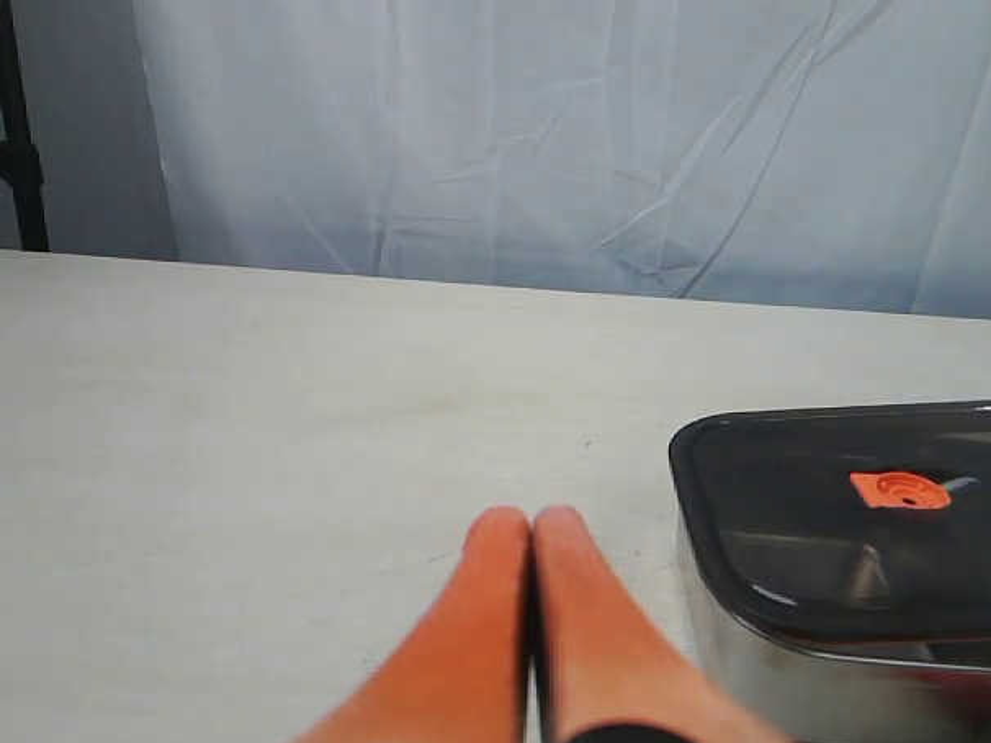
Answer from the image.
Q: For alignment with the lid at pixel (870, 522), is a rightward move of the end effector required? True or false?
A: True
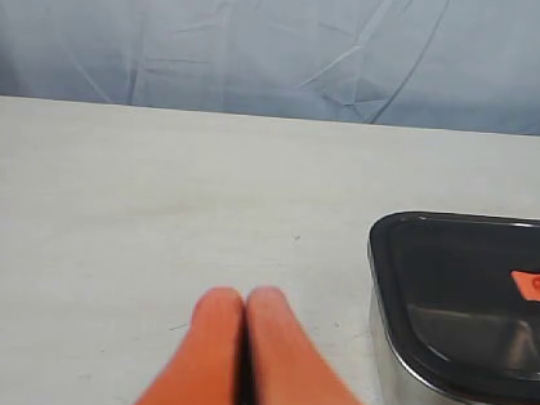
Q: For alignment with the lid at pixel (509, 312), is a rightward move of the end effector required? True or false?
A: True
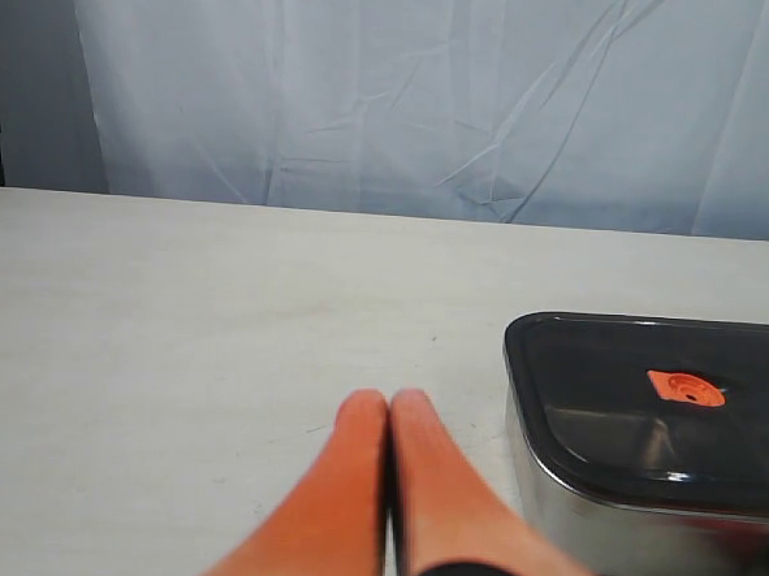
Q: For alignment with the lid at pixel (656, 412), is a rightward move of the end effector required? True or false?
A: True
